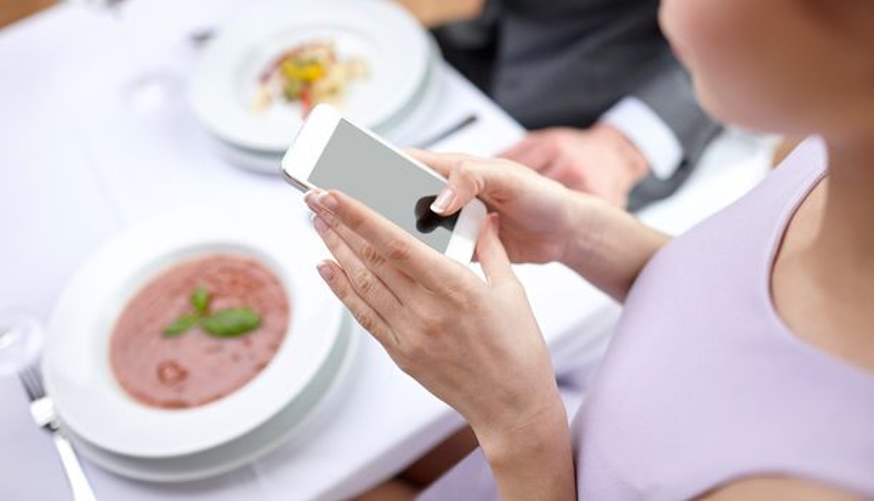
How distant is the white dinner plate at x=138, y=268 from the tomato soup at x=198, y=345, in inches? Use a full sentence.
Answer:
The Euclidean distance from the tomato soup at x=198, y=345 to the white dinner plate at x=138, y=268 measures 3.7 inches.
Check whether the width of the white dinner plate at x=138, y=268 is under 20 inches.
Answer:
yes
Let me know whether the tomato soup exceeds 2.4 inches in width.
Answer:
yes
In this picture, how far from the camera is the white shirt cuff, in inches? Use a full sentence.
Answer:
The range from the camera to the white shirt cuff is 46.2 inches.
